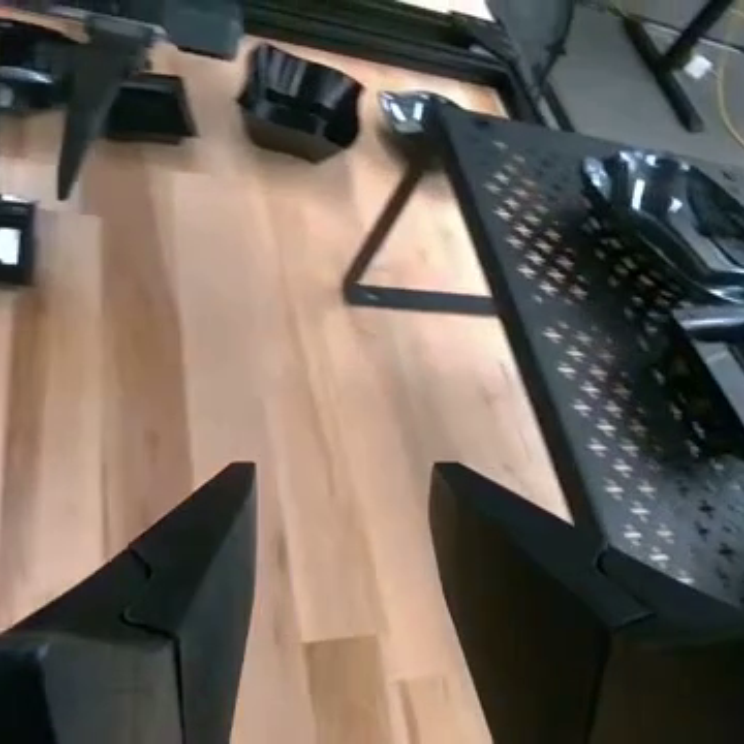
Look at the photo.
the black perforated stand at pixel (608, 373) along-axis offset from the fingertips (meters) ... 0.149
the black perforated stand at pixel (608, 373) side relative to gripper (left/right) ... right
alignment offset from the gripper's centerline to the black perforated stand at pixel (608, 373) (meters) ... 0.113 right and 0.037 down
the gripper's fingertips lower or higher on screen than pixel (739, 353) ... lower
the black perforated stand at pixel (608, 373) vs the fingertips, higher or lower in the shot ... higher
